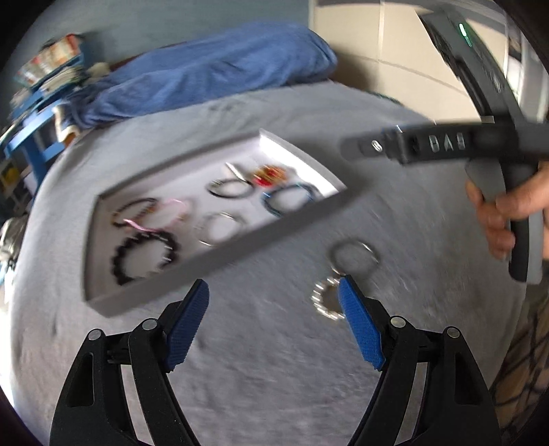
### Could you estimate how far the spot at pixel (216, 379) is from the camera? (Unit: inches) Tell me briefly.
In this image, the depth of the spot at pixel (216, 379) is roughly 4.8in.

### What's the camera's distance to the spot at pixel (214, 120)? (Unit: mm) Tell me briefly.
The distance from the camera to the spot at pixel (214, 120) is 479mm.

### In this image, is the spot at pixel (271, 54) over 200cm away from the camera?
no

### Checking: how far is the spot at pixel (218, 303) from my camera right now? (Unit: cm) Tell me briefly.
The depth of the spot at pixel (218, 303) is 16.8cm.

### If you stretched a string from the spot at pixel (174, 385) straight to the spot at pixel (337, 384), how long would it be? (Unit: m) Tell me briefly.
distance from the spot at pixel (174, 385) to the spot at pixel (337, 384) is roughly 0.124m

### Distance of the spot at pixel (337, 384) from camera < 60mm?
no

